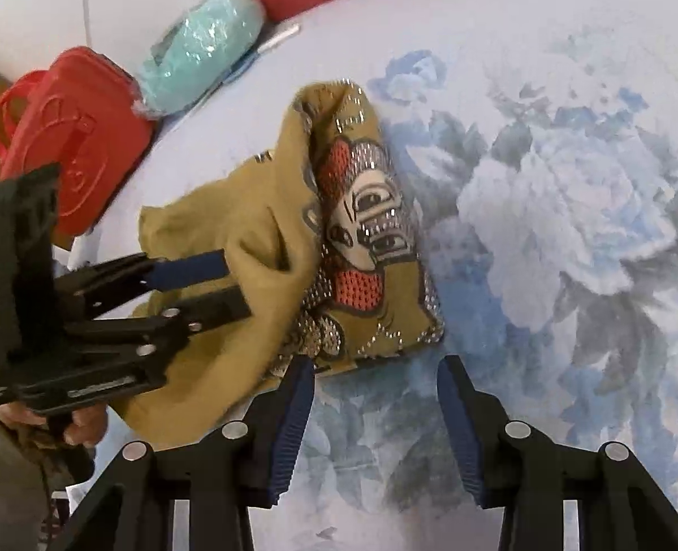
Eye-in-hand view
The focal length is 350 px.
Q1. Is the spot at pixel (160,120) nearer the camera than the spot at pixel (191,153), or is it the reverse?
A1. spot at pixel (191,153)

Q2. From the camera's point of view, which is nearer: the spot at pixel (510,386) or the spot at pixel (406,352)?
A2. spot at pixel (510,386)

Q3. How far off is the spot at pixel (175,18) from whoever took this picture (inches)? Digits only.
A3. 21.1

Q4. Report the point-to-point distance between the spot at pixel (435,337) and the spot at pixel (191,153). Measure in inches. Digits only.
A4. 14.2

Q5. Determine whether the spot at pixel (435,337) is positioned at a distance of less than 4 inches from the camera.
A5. no

